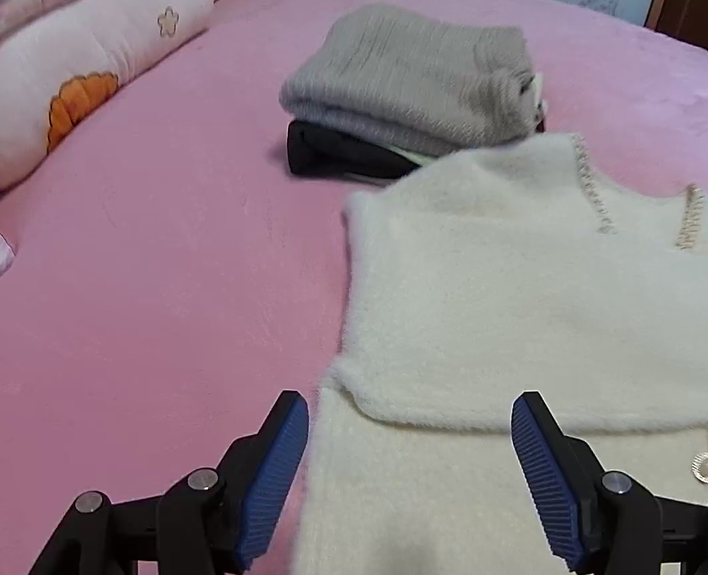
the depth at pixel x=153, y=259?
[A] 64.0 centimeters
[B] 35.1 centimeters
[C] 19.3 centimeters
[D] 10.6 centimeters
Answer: B
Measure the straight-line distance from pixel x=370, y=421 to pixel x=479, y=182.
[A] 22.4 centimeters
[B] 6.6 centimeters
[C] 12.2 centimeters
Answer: A
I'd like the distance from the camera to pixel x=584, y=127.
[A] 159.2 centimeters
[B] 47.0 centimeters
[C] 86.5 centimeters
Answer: B
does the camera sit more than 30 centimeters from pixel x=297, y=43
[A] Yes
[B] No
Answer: A
